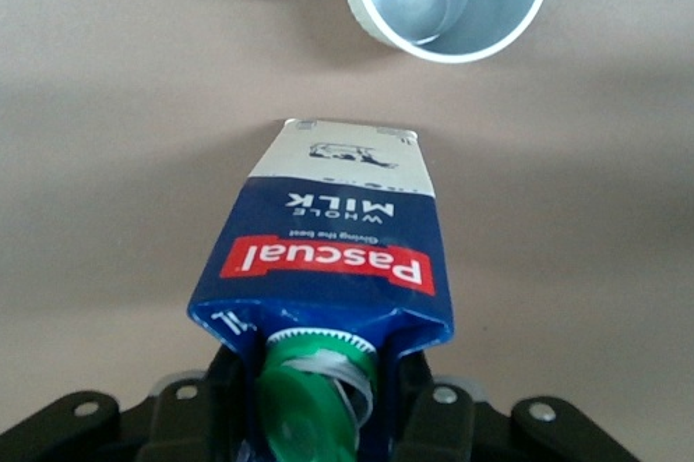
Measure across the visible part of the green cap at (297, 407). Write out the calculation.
True size ≈ 2.4 cm
Endpoints: (259, 401), (354, 418)
Size in pixels = √((354 - 259)² + (418 - 401)²) = 97 px
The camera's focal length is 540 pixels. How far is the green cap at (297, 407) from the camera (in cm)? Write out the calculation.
Depth = focal length · true size / size in pixels = 540 · 2.4 / 97 = 13.4 cm
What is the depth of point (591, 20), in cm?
32.5
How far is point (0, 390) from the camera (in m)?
0.350
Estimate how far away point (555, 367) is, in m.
0.383
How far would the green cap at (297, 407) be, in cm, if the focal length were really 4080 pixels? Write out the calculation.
Depth = focal length · true size / size in pixels = 4080 · 2.4 / 97 = 100.9 cm
